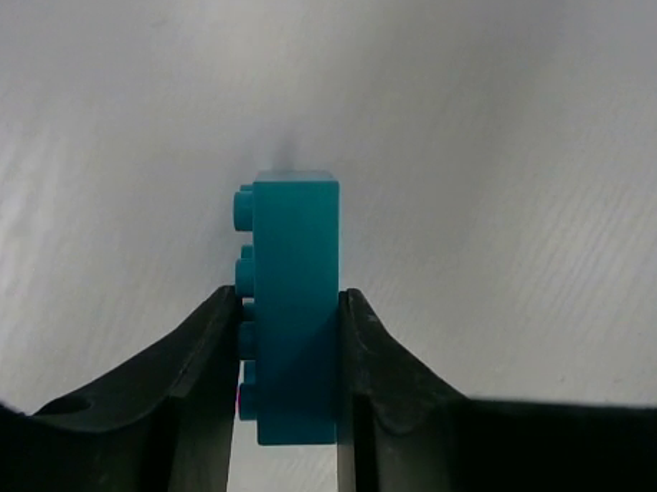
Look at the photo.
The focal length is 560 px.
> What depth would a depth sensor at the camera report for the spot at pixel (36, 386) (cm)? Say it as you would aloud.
Sixteen centimetres
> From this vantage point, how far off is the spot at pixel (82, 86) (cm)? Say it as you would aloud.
Fifteen centimetres
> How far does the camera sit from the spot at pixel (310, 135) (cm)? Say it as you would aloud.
Seventeen centimetres
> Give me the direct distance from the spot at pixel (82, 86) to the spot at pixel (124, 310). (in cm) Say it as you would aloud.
Six centimetres
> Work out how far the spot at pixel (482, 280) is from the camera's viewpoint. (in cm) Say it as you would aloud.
Nineteen centimetres
